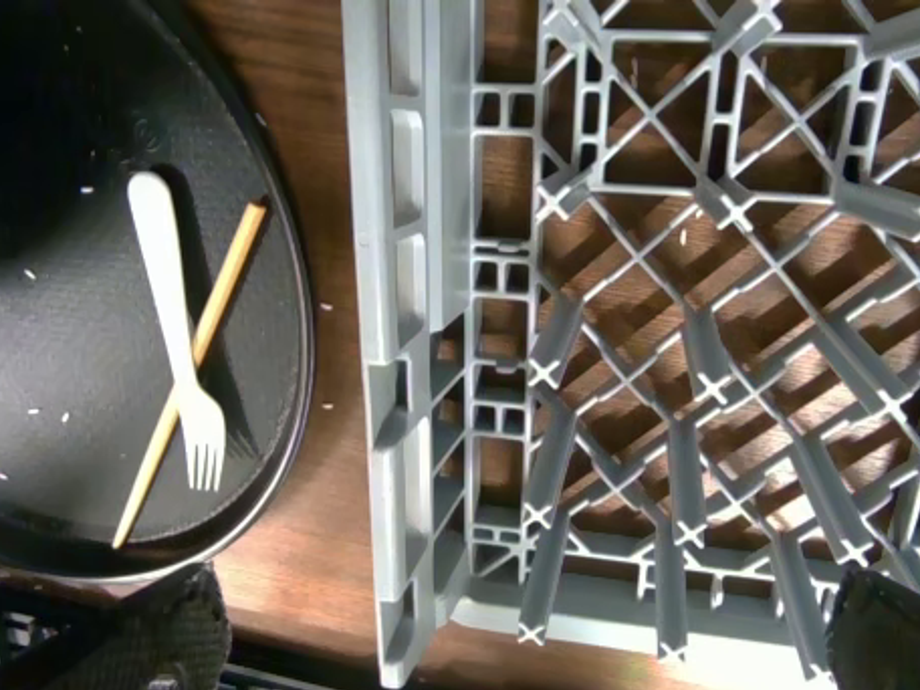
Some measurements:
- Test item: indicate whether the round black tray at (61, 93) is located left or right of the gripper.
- left
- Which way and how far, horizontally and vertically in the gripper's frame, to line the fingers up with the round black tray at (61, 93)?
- left by 8.7 in and up by 2.3 in
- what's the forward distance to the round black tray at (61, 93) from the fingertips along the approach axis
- 10.0 in
